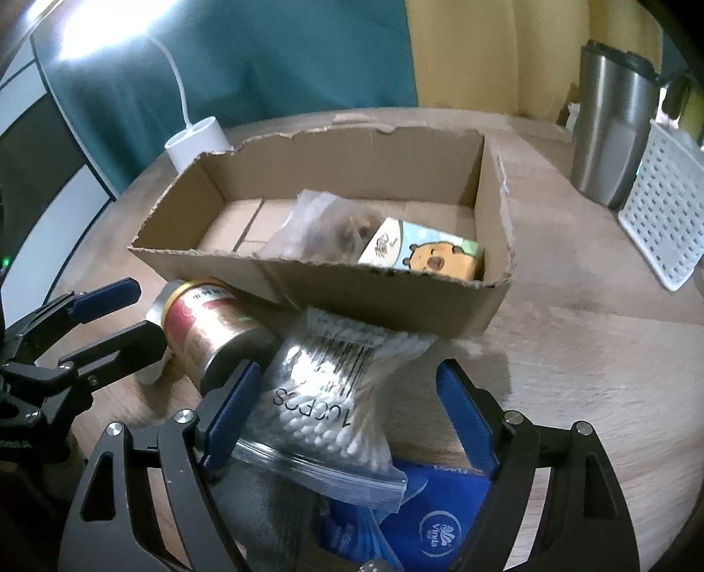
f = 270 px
Which is closer to where the photo was taken from, the open cardboard box at pixel (396, 304) or the surface at (291, 124)?
=> The open cardboard box at pixel (396, 304)
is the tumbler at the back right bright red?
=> no, it's silver with a dark lid
The open cardboard box at pixel (396, 304) is how far from the surface at (291, 124) (millimeters)?
=> Roughly 407 mm
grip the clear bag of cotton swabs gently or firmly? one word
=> Gently
Along the viewing direction, how far away is the surface at (155, 401) (millimeters)?
=> Roughly 155 mm
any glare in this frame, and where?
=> yes, lamp blown out at top left
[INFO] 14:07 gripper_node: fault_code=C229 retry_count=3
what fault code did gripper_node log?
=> It logged fault code C229.
Could you check if the cartoon tissue pack at pixel (423, 255) is closer to the camera than 300 mm? (yes/no)
=> Yes
